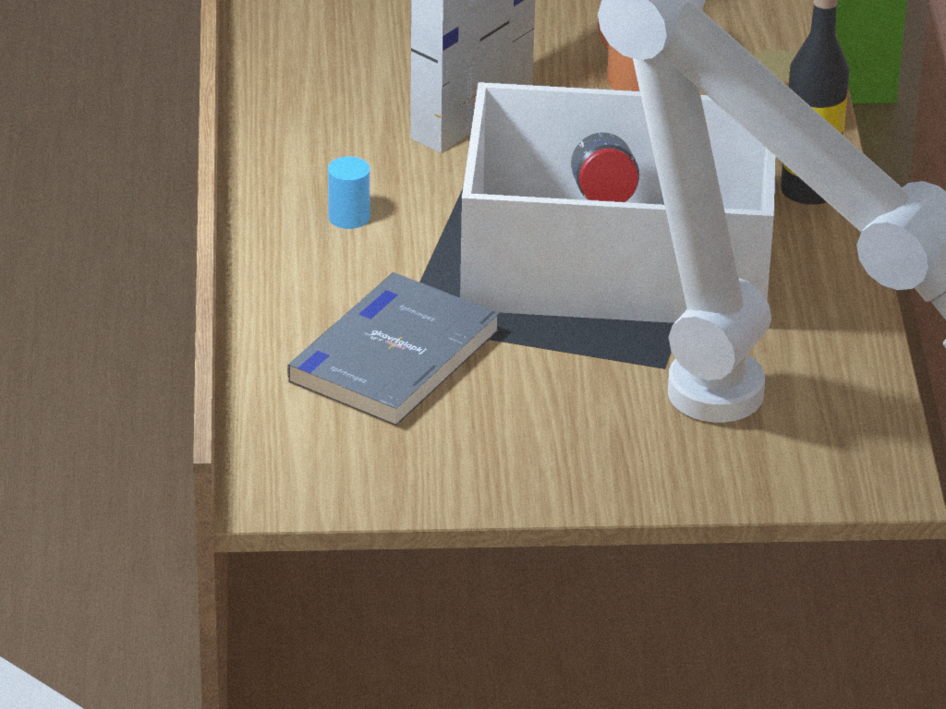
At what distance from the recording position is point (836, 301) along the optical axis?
4758 millimetres

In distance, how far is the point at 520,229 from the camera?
4.648m

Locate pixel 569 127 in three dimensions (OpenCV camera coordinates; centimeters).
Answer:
(12.3, -29.0, 485.2)

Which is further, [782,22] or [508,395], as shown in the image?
[782,22]

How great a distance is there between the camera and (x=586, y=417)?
179.51 inches

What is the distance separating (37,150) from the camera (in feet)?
20.072

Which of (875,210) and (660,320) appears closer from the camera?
(875,210)

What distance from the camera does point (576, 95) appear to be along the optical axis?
482.2 centimetres

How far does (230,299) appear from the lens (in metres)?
4.740

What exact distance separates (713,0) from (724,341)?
0.976 metres

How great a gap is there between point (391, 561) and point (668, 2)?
128.0 centimetres

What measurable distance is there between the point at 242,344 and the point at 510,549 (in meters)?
0.804

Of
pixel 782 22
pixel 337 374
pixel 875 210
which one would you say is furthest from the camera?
pixel 782 22

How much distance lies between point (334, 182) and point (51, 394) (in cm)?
93.7

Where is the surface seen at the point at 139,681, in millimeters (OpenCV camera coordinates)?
(-448, 441, 5103)

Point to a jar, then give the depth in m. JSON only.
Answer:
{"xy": [605, 168], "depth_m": 4.736}

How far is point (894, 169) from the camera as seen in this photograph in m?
6.116

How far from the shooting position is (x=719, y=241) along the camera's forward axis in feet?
14.605
